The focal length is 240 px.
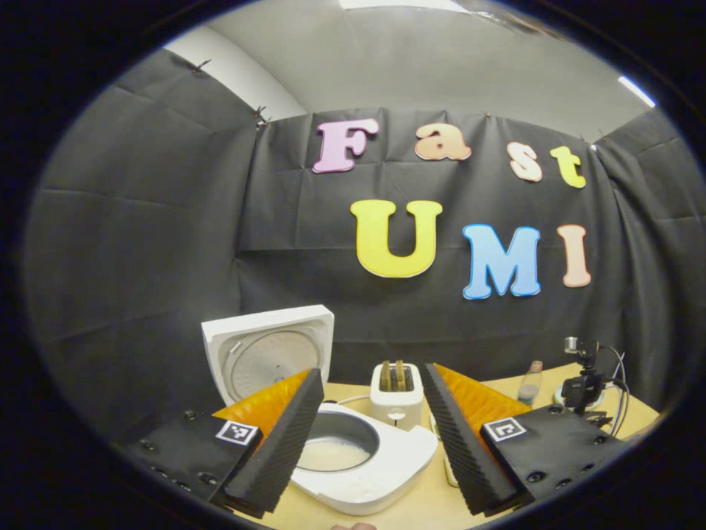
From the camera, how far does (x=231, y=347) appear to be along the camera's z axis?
0.967ft

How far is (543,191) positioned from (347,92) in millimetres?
2409

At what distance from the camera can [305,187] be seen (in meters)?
0.957

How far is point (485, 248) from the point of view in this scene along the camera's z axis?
2.643 feet

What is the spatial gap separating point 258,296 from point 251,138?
0.930m

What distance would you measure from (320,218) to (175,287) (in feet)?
2.103

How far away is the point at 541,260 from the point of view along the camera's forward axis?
74.4cm

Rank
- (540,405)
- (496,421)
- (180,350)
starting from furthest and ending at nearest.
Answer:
(180,350) > (540,405) > (496,421)

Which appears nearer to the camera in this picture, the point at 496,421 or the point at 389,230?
the point at 496,421

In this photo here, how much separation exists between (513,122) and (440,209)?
30.08 inches

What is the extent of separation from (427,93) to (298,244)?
2397mm

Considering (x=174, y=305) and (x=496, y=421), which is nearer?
(x=496, y=421)

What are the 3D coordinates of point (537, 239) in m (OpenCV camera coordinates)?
(0.768, -0.124, 0.749)

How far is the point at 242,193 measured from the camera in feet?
3.224

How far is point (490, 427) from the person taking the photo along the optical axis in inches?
2.34

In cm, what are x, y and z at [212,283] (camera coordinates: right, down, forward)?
(-55.8, 8.2, 80.9)

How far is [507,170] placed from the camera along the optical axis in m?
0.787

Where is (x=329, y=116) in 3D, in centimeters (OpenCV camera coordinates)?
(-13.8, -86.5, 97.8)

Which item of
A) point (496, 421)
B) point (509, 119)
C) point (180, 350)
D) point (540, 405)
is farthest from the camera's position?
point (509, 119)

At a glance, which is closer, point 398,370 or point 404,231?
point 398,370

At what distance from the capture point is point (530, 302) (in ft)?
2.439

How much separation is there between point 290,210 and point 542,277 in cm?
112.4

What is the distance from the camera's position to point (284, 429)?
0.075 meters
